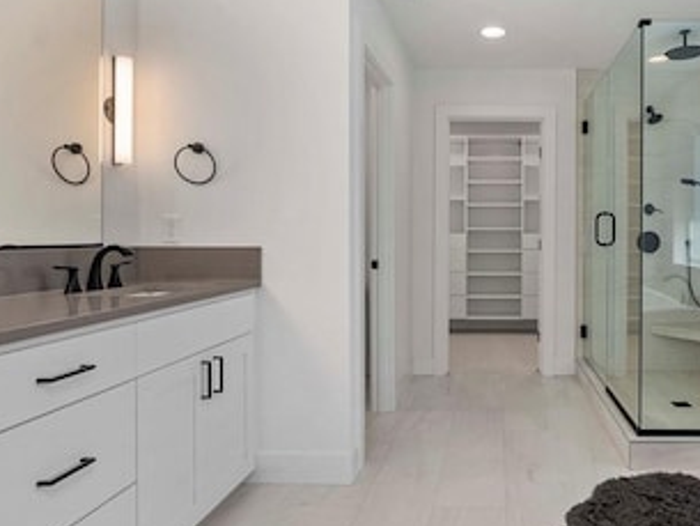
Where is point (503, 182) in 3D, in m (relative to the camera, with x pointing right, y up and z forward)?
(1.87, 0.96, 6.21)

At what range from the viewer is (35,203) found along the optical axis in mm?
2287

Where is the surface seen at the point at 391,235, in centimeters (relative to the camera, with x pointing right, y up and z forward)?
(31, 18, 349)

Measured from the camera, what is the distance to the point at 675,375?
106 inches

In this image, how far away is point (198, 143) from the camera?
260 centimetres

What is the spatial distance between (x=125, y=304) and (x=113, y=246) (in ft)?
2.07

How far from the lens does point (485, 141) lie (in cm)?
626

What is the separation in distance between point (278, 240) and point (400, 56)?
1.82 meters

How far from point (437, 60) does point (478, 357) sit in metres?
2.61

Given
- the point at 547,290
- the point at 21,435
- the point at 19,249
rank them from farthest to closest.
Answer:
the point at 547,290, the point at 19,249, the point at 21,435

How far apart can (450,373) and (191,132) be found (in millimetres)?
2733

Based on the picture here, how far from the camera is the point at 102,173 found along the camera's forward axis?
2551mm

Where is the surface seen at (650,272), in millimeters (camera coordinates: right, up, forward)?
(1687, -55, 2745)

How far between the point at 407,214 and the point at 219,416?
2.26m

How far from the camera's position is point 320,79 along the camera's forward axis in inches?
96.6

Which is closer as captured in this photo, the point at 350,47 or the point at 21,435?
the point at 21,435

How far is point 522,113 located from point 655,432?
259cm

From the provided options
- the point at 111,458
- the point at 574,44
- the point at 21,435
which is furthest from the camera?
the point at 574,44

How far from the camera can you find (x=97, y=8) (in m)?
2.47

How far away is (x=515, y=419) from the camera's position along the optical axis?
3190 mm

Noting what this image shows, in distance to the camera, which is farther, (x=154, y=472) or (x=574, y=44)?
(x=574, y=44)

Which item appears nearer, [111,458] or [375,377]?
[111,458]

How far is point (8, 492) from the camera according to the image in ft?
4.54
